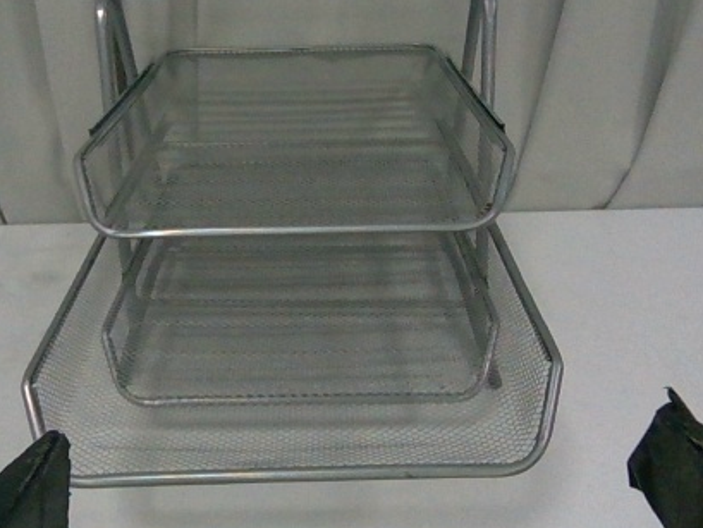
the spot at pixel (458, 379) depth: 0.54m
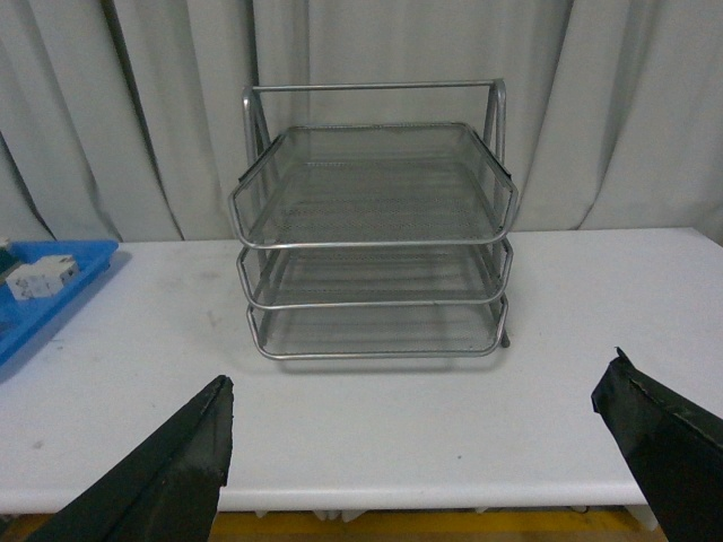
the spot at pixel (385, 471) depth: 0.39m
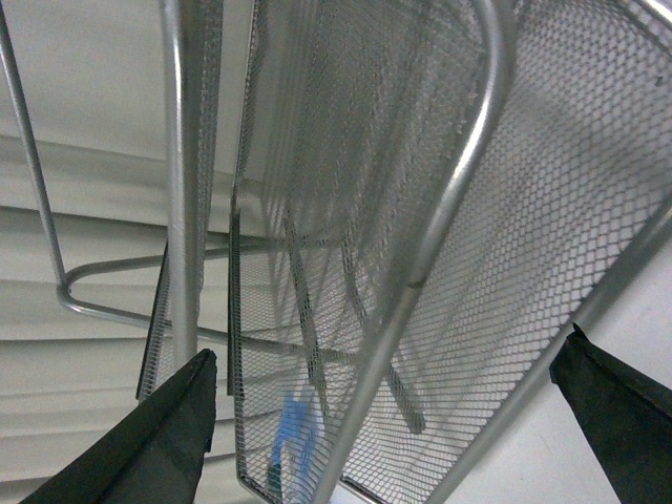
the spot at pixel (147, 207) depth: 0.44m
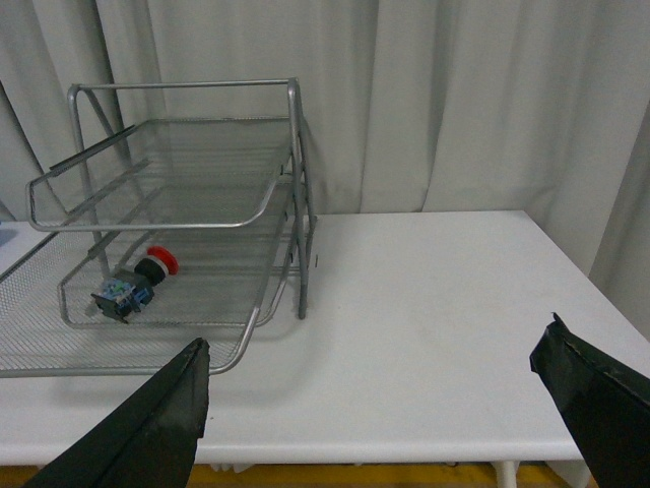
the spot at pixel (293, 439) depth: 0.37m
